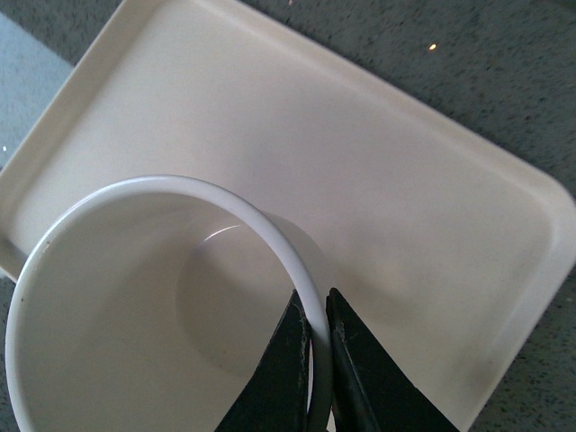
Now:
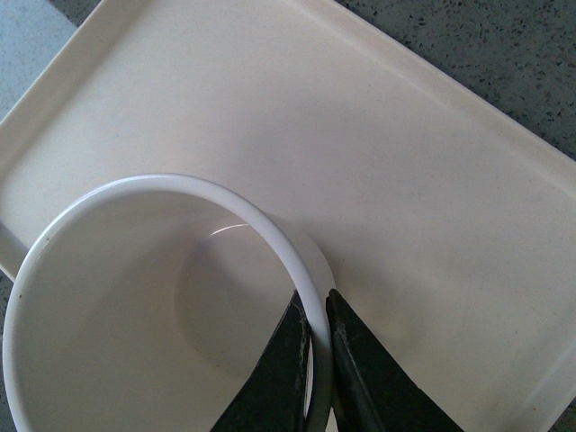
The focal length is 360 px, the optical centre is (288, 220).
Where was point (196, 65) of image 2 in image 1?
[178, 94]
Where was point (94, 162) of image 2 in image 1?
[96, 186]
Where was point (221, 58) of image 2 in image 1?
[200, 86]
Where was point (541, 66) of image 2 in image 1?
[473, 71]
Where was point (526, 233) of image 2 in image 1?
[473, 214]
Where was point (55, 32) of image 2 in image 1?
[51, 75]
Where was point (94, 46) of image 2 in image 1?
[87, 84]
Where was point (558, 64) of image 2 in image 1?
[487, 68]
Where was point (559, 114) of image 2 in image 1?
[492, 111]
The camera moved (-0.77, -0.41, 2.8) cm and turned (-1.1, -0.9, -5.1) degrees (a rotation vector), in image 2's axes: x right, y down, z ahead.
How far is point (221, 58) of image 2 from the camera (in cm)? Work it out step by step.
In image 1: (200, 86)
Lens distortion: small
Corrected for the turn = (200, 86) rotated by (1.1, 0.9, 5.1) degrees = (218, 71)
Disparity in y = 71 - 58 = 13 px
Pixels from centre = 71 - 220 = -149 px
Depth = (focal length * move down - pixels from centre * move ahead) / disparity = (360 * (-0.41) - (-149) * 2.8) / 13 = (-147.6 - (-417.2)) / 13 = 269.6 / 13 = 20.7 cm
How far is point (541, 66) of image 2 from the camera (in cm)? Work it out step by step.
In image 1: (473, 71)
Lens distortion: small
Corrected for the turn = (473, 71) rotated by (1.1, 0.9, 5.1) degrees = (495, 79)
Disparity in x = 495 - 541 = -46 px
Pixels from centre = 495 - 288 = 207 px
Depth = (focal length * move right - pixels from centre * move ahead) / disparity = (360 * (-0.77) - 207 * 2.8) / (-46) = (-277.2 - 579.6) / (-46) = -856.8 / (-46) = 18.6 cm
